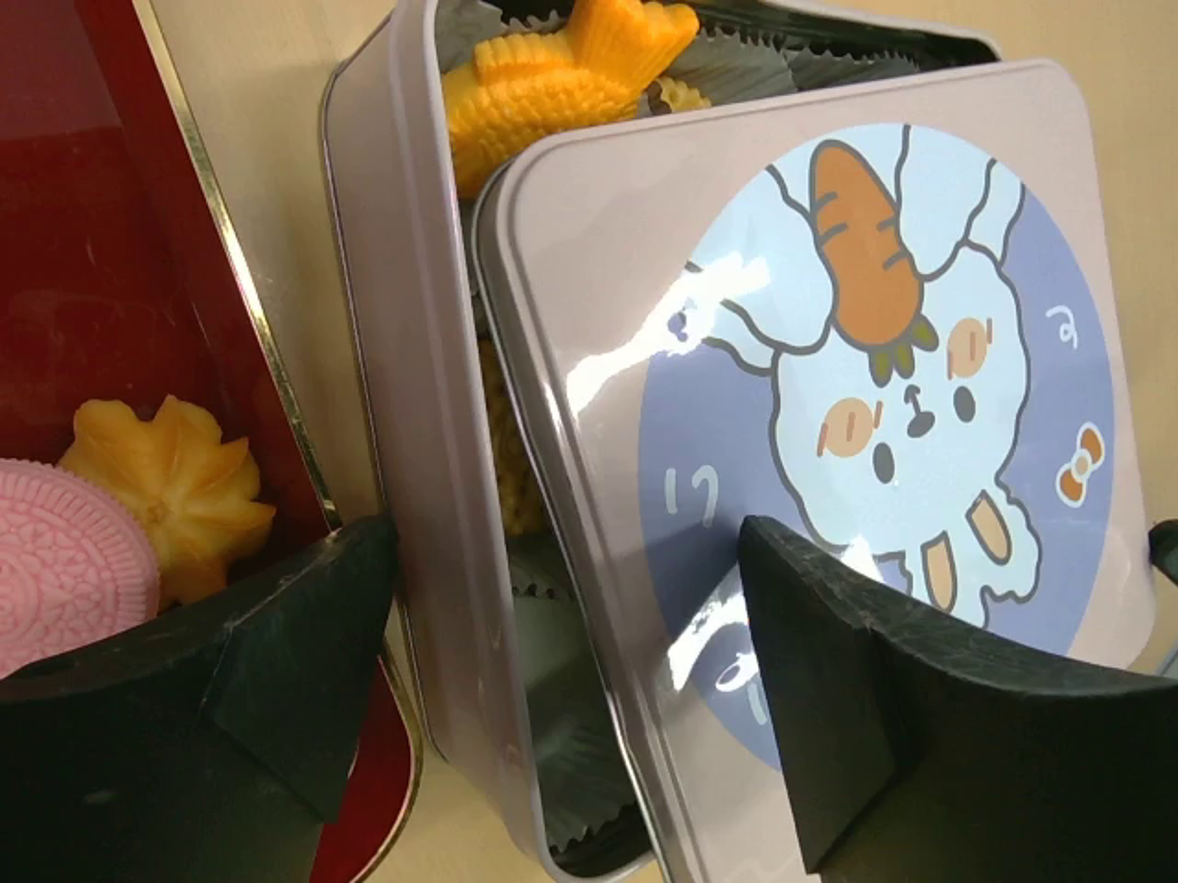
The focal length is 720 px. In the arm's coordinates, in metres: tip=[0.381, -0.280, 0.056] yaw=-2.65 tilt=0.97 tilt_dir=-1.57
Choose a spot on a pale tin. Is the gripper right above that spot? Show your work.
Pale tin: at (396, 332)
Where the gripper would land: (565, 530)
Offset right in the image ≈ -0.030 m
Offset up in the image ≈ 0.041 m
Image right, in the arm's axes = (cos(yaw), sin(yaw)) = (cos(-2.65), sin(-2.65)) = (-0.882, -0.472)
Image up, in the arm's axes = (-sin(yaw), cos(yaw)) = (0.472, -0.882)
Move = offset right × image right + offset up × image up = -0.030 × (-0.882, -0.472) + 0.041 × (0.472, -0.882) = (0.046, -0.022) m
Goal = tip + move = (0.381, -0.280) + (0.046, -0.022) = (0.427, -0.302) m
Length of the move = √(0.046² + (-0.022)²) = 0.051 m
Lined up (within 0.02 m)? 0.051 ≥ 0.02, so no
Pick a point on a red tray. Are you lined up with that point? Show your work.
Red tray: at (111, 205)
Where the gripper would land: (565, 530)
Offset right in the image ≈ -0.076 m
Offset up in the image ≈ 0.064 m
Image right, in the arm's axes = (cos(yaw), sin(yaw)) = (cos(-2.65), sin(-2.65)) = (-0.882, -0.472)
Image up, in the arm's axes = (-sin(yaw), cos(yaw)) = (0.472, -0.882)
Move = offset right × image right + offset up × image up = -0.076 × (-0.882, -0.472) + 0.064 × (0.472, -0.882) = (0.097, -0.021) m
Goal = tip + move = (0.381, -0.280) + (0.097, -0.021) = (0.478, -0.301) m
Length of the move = √(0.097² + (-0.021)²) = 0.099 m
Lined up (within 0.02 m)? 0.099 ≥ 0.02, so no
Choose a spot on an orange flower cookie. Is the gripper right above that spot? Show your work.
Orange flower cookie: at (186, 486)
Where the gripper would land: (565, 530)
Offset right in the image ≈ -0.068 m
Offset up in the image ≈ 0.014 m
Image right, in the arm's axes = (cos(yaw), sin(yaw)) = (cos(-2.65), sin(-2.65)) = (-0.882, -0.472)
Image up, in the arm's axes = (-sin(yaw), cos(yaw)) = (0.472, -0.882)
Move = offset right × image right + offset up × image up = -0.068 × (-0.882, -0.472) + 0.014 × (0.472, -0.882) = (0.067, 0.020) m
Goal = tip + move = (0.381, -0.280) + (0.067, 0.020) = (0.448, -0.260) m
Length of the move = √(0.067² + 0.020²) = 0.070 m
Lined up (within 0.02 m)? 0.070 ≥ 0.02, so no
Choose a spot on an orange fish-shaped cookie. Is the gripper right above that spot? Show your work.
Orange fish-shaped cookie: at (562, 63)
Where the gripper would land: (565, 530)
Offset right in the image ≈ 0.002 m
Offset up in the image ≈ 0.095 m
Image right, in the arm's axes = (cos(yaw), sin(yaw)) = (cos(-2.65), sin(-2.65)) = (-0.882, -0.472)
Image up, in the arm's axes = (-sin(yaw), cos(yaw)) = (0.472, -0.882)
Move = offset right × image right + offset up × image up = 0.002 × (-0.882, -0.472) + 0.095 × (0.472, -0.882) = (0.043, -0.085) m
Goal = tip + move = (0.381, -0.280) + (0.043, -0.085) = (0.424, -0.365) m
Length of the move = √(0.043² + (-0.085)²) = 0.095 m
Lined up (within 0.02 m)? 0.095 ≥ 0.02, so no
